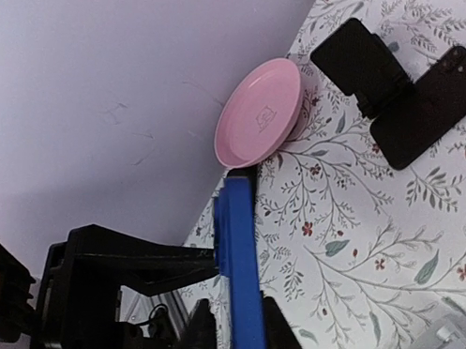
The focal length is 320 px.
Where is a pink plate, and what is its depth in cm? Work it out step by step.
Location: (257, 111)
Edges: (228, 168), (292, 61)
Span in pixels = √((292 − 228)² + (168 − 61)²) = 125 px
Real span ≈ 19.8 cm
Depth = focal length × real span / span in pixels = 320 × 19.8 / 125 = 50.7 cm
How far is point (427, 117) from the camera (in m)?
0.28
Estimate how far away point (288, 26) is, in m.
0.61
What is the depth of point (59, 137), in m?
0.51
